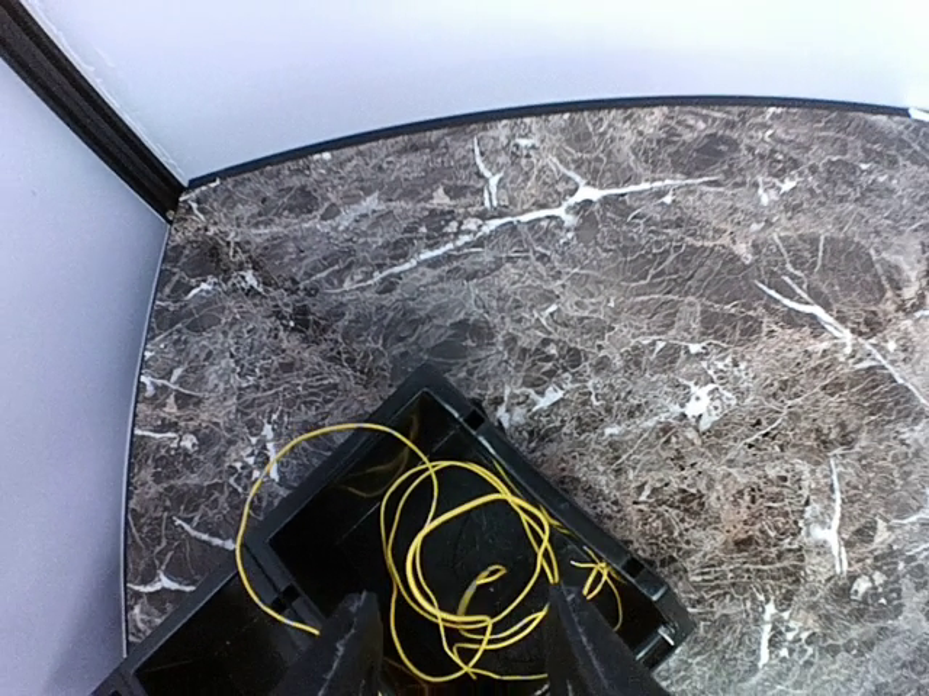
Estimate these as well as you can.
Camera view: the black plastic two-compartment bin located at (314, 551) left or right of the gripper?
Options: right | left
left
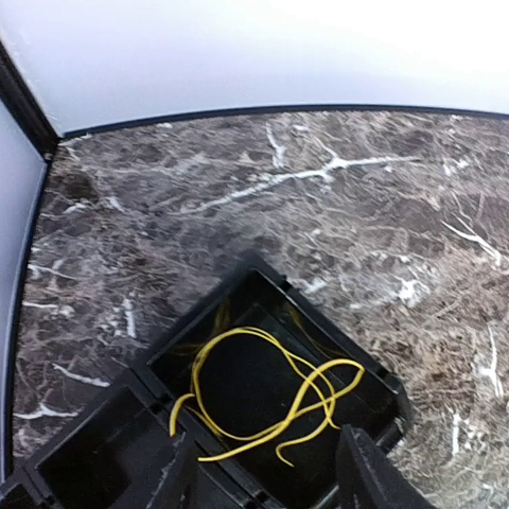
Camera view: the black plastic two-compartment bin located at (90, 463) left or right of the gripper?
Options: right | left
left
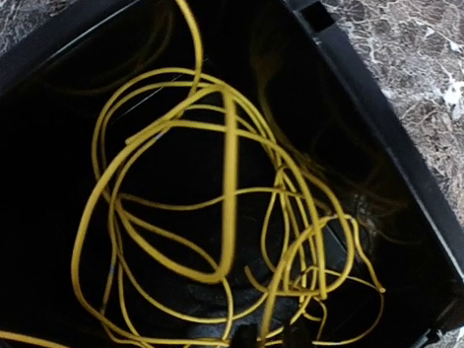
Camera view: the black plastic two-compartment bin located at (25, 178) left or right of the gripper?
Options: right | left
left
